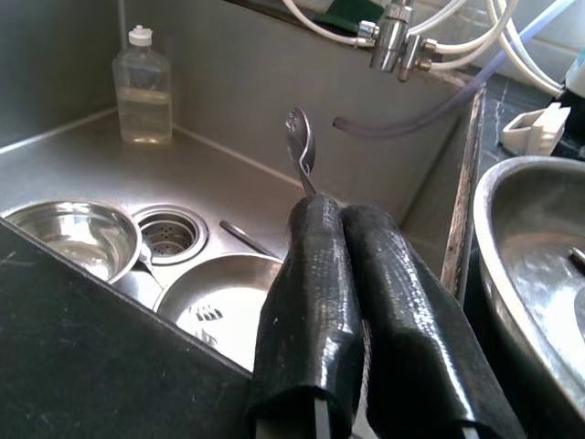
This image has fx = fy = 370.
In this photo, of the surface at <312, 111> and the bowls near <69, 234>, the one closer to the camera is the bowls near <69, 234>.
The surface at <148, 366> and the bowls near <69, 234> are 40.4 cm apart.
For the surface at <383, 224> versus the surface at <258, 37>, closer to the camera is the surface at <383, 224>.
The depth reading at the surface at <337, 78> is 47.3 cm.
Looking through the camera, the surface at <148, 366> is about 7.7 cm away.
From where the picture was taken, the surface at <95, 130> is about 58.7 cm away.
